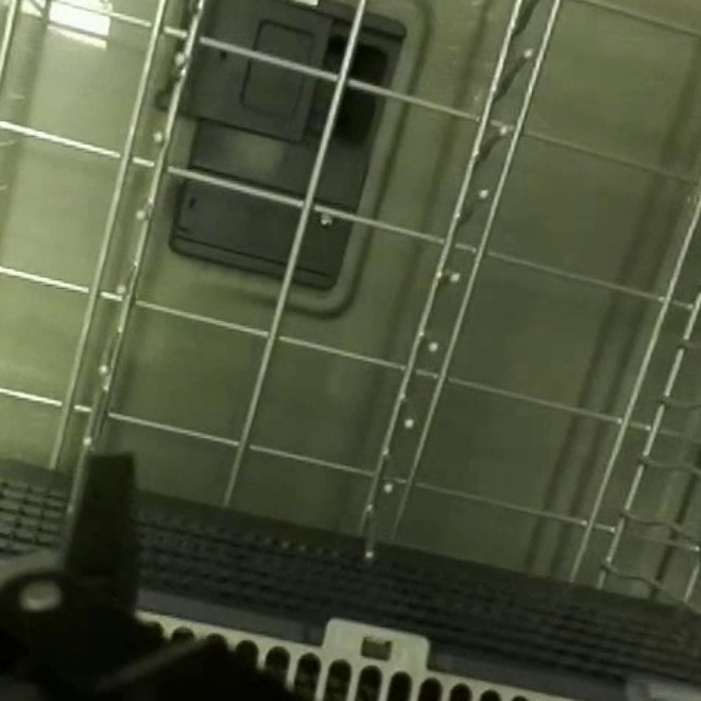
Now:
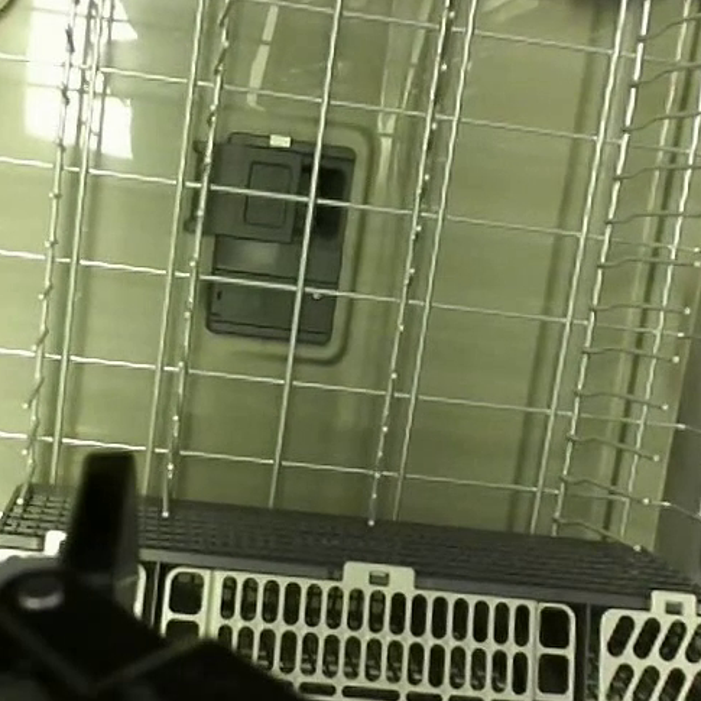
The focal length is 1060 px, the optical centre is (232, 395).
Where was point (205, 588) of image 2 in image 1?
hidden
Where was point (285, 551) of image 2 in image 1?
[240, 585]
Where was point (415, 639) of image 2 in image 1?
out of view
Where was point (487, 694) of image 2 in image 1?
out of view
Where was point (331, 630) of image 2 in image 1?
out of view
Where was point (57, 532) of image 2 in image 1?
out of view
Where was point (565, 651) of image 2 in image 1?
out of view
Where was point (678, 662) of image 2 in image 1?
out of view
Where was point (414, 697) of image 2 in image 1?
out of view
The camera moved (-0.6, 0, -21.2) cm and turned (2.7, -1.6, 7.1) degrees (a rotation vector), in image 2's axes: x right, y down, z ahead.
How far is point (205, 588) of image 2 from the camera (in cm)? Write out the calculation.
In image 1: hidden, so can't triangulate
Depth by eye ~ 59.3 cm
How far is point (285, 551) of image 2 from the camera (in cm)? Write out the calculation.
In image 1: (240, 585)
Lens distortion: small
Corrected for the turn = (240, 585) rotated by (-2.7, 1.6, -7.1) degrees = (297, 633)
Shift in y = 633 - 551 = 82 px
Pixels from centre = 633 - 395 = 238 px
Depth = (focal length * move down - pixels from centre * move ahead) / shift = (1060 * 0 - 238 * (-21.2)) / 82 = (0 - (-5045.6)) / 82 = 5045.6 / 82 = 61.5 cm
